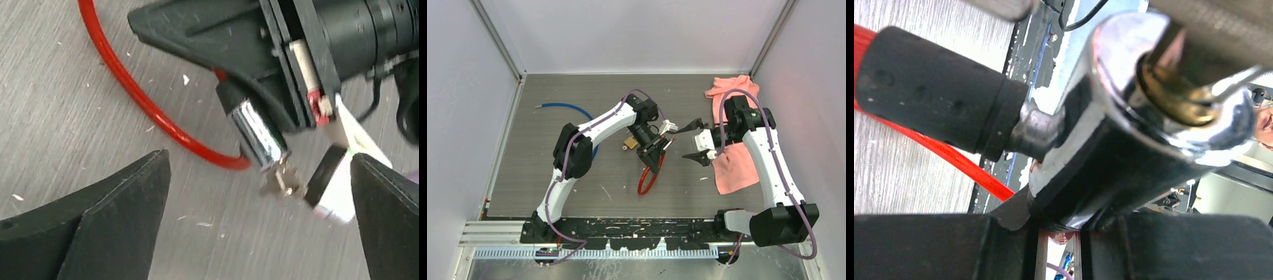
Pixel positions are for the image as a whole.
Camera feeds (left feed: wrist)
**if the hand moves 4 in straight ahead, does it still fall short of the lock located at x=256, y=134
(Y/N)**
N.

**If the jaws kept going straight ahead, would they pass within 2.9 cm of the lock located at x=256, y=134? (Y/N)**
N.

